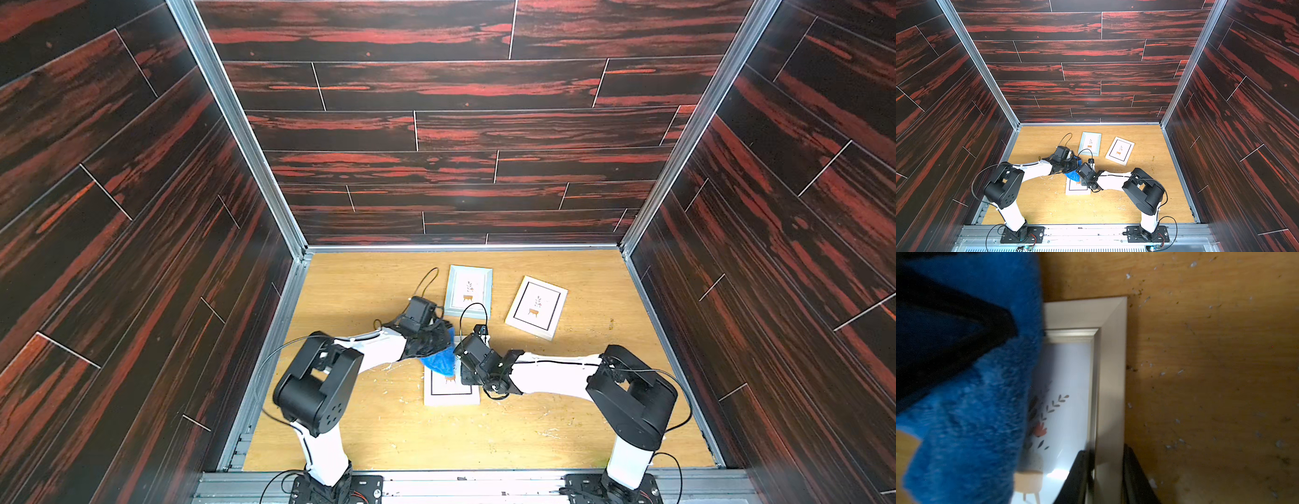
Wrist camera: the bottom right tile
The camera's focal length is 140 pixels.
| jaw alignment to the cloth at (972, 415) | left 69 millimetres and up 40 millimetres |
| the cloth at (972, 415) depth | 72 millimetres |
